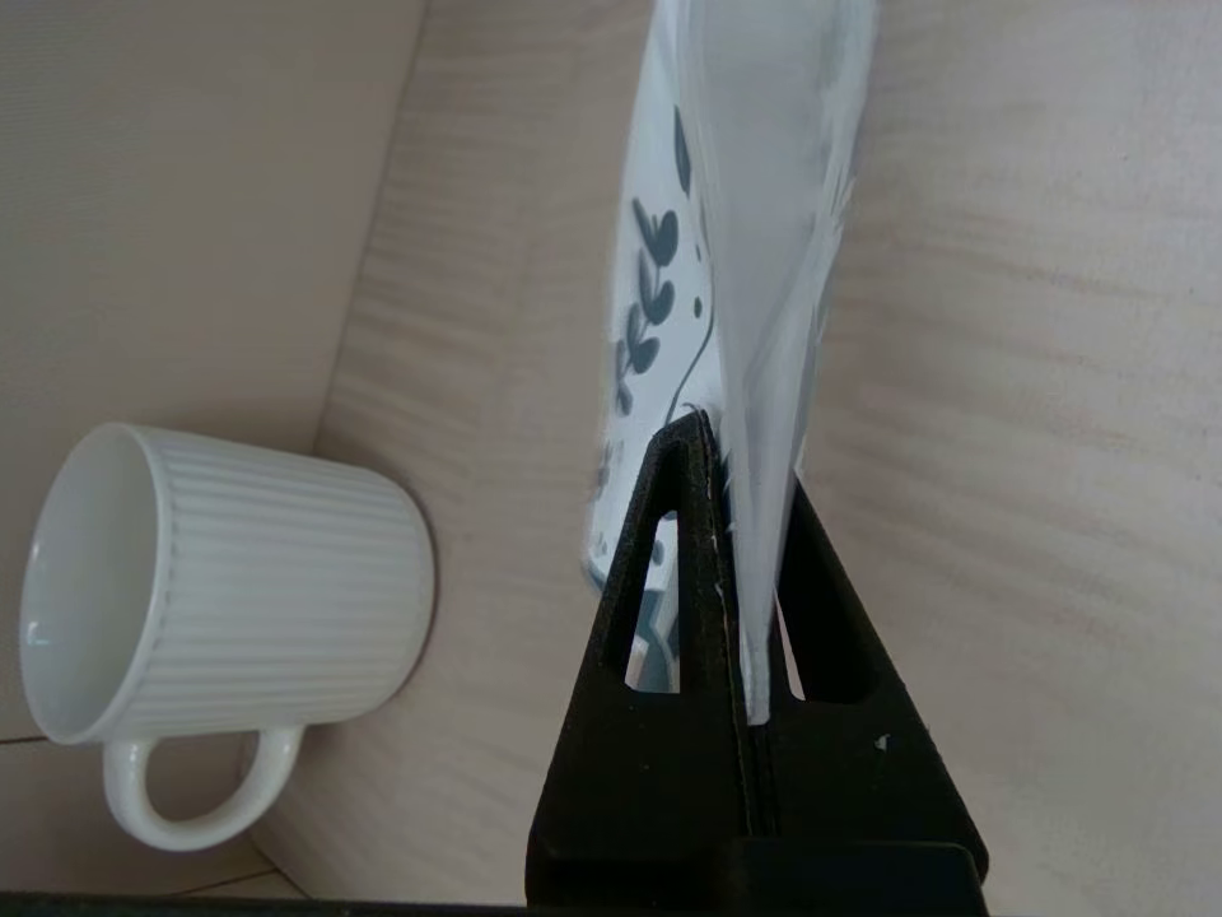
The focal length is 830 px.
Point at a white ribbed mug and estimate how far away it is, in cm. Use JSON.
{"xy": [228, 583], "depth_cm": 23.8}
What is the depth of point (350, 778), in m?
0.31
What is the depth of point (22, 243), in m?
0.27
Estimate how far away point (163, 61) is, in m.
0.29
